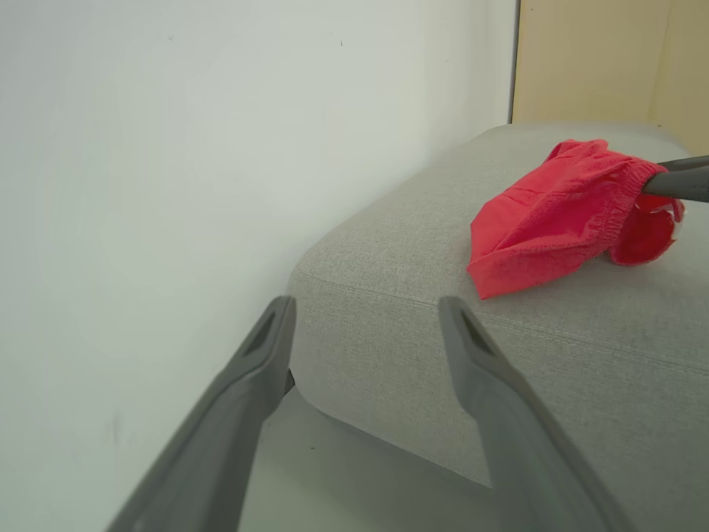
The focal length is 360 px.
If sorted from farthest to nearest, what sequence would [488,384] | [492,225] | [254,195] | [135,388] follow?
1. [254,195]
2. [135,388]
3. [492,225]
4. [488,384]

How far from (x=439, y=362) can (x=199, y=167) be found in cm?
37.7

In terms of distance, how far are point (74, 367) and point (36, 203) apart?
7.04 inches

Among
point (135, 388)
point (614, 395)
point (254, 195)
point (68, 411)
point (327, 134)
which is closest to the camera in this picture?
point (614, 395)

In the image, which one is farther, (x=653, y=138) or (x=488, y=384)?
(x=653, y=138)

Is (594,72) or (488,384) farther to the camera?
(594,72)

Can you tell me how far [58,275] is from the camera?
14.55 inches

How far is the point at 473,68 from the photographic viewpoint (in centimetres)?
116.4

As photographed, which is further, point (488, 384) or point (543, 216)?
point (543, 216)

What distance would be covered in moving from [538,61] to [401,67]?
1033 millimetres

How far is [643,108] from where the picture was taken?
1.336 m

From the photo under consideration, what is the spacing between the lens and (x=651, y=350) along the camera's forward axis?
267 millimetres

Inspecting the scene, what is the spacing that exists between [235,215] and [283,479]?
401mm

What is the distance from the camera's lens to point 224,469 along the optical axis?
6.4 centimetres

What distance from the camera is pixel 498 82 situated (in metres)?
1.410

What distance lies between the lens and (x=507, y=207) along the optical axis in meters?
0.344

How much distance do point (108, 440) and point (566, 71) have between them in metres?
1.838

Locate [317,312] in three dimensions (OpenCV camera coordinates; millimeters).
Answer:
(-43, 56, 438)

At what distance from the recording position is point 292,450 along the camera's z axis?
23.45 inches

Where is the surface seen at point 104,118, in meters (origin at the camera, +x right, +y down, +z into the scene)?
(-0.256, -0.151, 0.369)

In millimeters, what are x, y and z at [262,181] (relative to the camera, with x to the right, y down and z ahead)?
(-140, -129, 552)

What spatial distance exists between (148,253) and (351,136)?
434mm

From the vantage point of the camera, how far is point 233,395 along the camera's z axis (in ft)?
0.240
